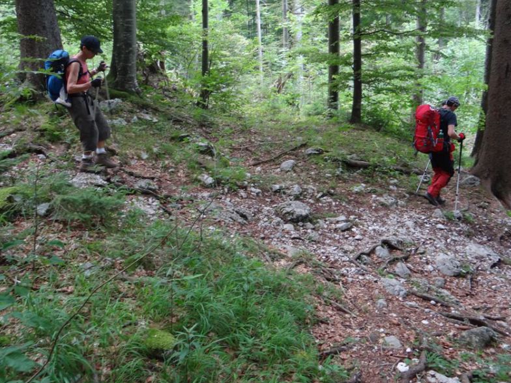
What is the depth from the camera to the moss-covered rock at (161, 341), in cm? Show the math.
Edges: (144, 341), (176, 341)
True span across the view ≈ 22.8 cm
Apparent span = 176 - 144 = 32 px
Focal length ≈ 350 px
Depth = focal length × true span / apparent span = 350 × 22.8 / 32 = 249.4 cm
